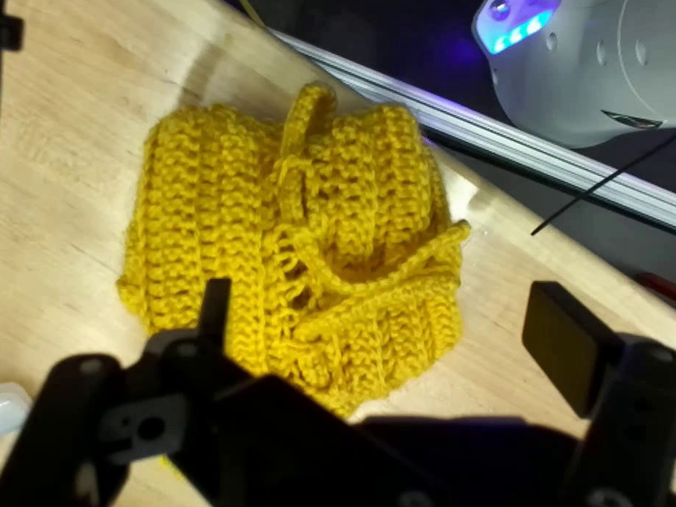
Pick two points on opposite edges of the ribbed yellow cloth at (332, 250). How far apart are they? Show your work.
True span ≈ 15.4 cm
Edge pixels: (134, 211), (458, 276)
Span in pixels = √((458 - 134)² + (276 - 211)²) = 330 px
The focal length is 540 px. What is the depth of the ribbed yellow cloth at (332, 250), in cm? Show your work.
Depth = focal length · true span / span in pixels = 540 · 15.4 / 330 = 25.2 cm
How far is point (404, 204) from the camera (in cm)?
23.4
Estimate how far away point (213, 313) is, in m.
0.133
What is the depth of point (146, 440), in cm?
11.4
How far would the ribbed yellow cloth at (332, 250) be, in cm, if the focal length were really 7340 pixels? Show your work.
Depth = focal length · true span / span in pixels = 7340 · 15.4 / 330 = 342.5 cm
